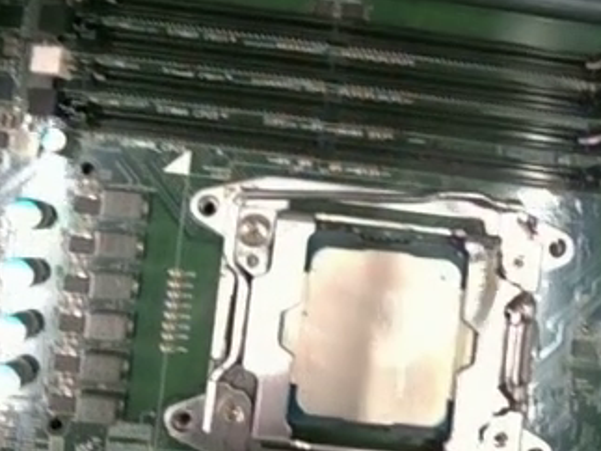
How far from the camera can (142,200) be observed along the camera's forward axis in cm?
19.2

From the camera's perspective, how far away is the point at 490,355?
0.19 metres

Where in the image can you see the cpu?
[382,347]

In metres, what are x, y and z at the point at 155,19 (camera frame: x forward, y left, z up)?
(0.191, 0.038, 0.054)

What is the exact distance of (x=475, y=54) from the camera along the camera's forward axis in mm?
199

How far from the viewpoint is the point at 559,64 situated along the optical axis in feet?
0.66

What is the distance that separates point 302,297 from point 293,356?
0.01 metres

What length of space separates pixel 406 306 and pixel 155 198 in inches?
2.81

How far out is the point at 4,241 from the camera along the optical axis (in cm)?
19.0

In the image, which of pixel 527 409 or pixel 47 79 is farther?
pixel 527 409

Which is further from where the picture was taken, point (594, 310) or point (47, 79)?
point (594, 310)

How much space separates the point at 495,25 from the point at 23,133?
13.0 cm

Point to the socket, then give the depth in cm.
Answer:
(255, 243), 19.1 cm

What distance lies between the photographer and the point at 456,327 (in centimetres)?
19.3

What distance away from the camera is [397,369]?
0.19 metres

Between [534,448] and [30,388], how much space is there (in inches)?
5.32

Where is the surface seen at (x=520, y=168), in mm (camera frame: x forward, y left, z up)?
(200, -60, 15)

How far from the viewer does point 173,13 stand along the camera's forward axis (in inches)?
7.49
